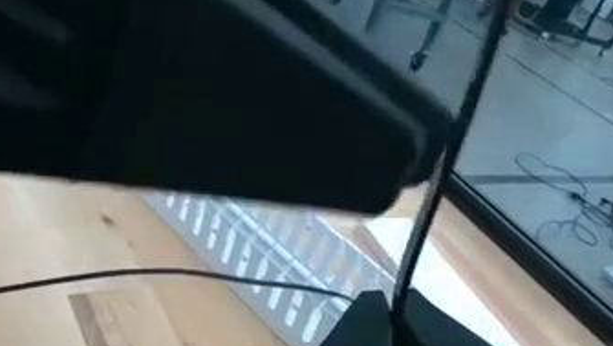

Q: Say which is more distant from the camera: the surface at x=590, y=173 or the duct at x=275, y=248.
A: surface at x=590, y=173
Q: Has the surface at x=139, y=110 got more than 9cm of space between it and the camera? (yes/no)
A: No
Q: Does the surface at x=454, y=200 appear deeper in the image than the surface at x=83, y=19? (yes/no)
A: Yes
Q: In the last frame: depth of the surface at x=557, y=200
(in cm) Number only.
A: 291.6
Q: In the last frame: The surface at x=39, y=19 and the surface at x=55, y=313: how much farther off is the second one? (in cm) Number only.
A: 22.6
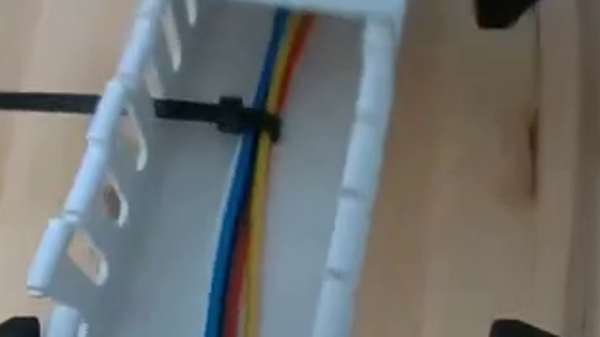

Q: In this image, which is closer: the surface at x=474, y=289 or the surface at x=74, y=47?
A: surface at x=474, y=289
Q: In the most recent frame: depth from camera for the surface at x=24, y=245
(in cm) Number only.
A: 18.5
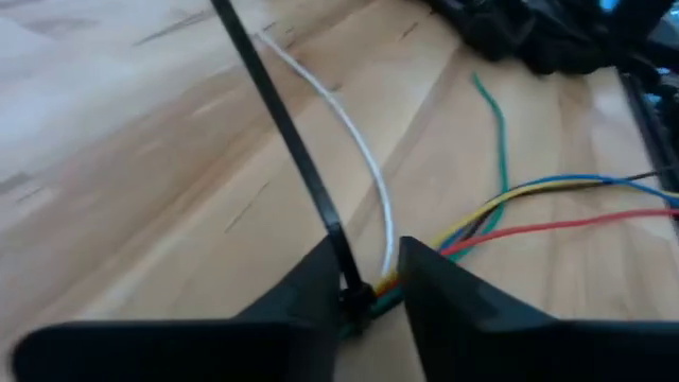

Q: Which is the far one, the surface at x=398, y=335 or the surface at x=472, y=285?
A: surface at x=398, y=335
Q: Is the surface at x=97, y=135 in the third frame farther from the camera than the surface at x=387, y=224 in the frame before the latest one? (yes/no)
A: No
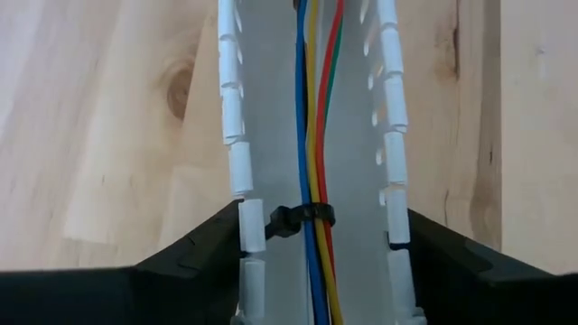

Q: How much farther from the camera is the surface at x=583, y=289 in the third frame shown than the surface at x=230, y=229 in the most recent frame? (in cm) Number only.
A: 5.7
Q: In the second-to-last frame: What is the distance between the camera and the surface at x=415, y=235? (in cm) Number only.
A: 13.7
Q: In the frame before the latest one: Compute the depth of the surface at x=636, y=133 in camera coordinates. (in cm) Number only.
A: 24.6
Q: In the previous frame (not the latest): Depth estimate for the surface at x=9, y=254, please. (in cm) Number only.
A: 10.0
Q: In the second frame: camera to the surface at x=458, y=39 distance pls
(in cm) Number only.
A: 19.9
